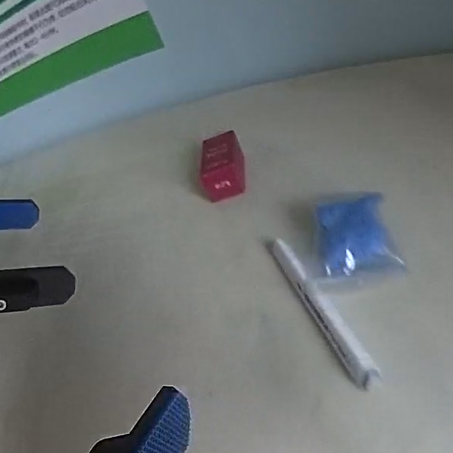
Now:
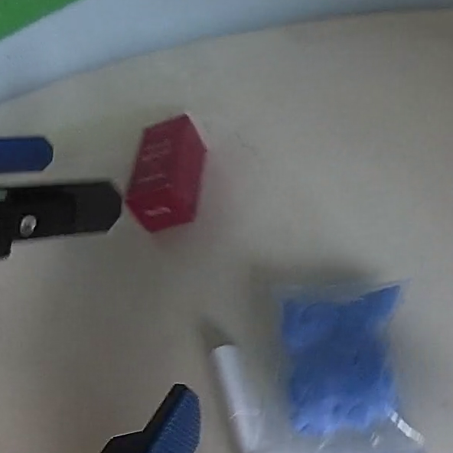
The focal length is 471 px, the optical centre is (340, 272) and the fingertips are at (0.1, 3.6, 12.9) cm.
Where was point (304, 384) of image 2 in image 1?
[334, 240]
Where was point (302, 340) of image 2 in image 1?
[330, 220]
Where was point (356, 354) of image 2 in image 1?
[362, 220]
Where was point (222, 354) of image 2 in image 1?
[279, 242]
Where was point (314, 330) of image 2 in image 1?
[336, 213]
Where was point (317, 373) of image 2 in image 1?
[341, 233]
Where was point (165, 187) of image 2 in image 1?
[230, 167]
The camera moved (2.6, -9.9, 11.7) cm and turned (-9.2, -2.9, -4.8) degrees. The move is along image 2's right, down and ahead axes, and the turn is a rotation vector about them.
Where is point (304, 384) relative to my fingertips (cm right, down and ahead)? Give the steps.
Same point in image 1: (334, 240)
Lens distortion: small
With the camera's turn undone = (334, 240) rotated by (9.2, 2.9, 4.8) degrees = (364, 163)
Disparity in y = 163 − 384 = -221 px
Pixels from centre = 163 − 272 = -109 px
Depth = (focal length × move down − pixels from centre × move ahead) ÷ disparity = (471 × (-9.9) − (-109) × 11.7) ÷ (-221) = (-4662.9 − (-1275.3)) ÷ (-221) = -3387.6 ÷ (-221) = 15.3 cm
Right of the camera = (x − centre x) × depth ÷ focal length = (304 − 340) × 15.3 ÷ 471 = -1.2 cm
Down from the camera = (y − centre y) × depth ÷ focal length = (384 − 272) × 15.3 ÷ 471 = 3.6 cm
From the fingertips = (right, down, depth) − fingertips = (-1.2, 3.6, 15.3) − (0.1, 3.6, 12.9) = (-1.3, 0.0, 2.4) cm
Between the fingers? no
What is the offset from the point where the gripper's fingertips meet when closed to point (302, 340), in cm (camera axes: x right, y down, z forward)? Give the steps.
Same point in image 1: (330, 220)
Lens distortion: small
With the camera's turn undone = (330, 220) rotated by (9.2, 2.9, 4.8) degrees = (362, 142)
Disparity in y = 142 − 340 = -198 px
Pixels from centre = 142 − 272 = -130 px
Depth = (focal length × move down − pixels from centre × move ahead) ÷ disparity = (471 × (-9.9) − (-130) × 11.7) ÷ (-198) = (-4662.9 − (-1521)) ÷ (-198) = -3141.9 ÷ (-198) = 15.9 cm
Right of the camera = (x − centre x) × depth ÷ focal length = (302 − 340) × 15.9 ÷ 471 = -1.3 cm
Down from the camera = (y − centre y) × depth ÷ focal length = (340 − 272) × 15.9 ÷ 471 = 2.3 cm
From the fingertips = (right, down, depth) − fingertips = (-1.3, 2.3, 15.9) − (0.1, 3.6, 12.9) = (-1.4, -1.3, 3.0) cm
Between the fingers? no
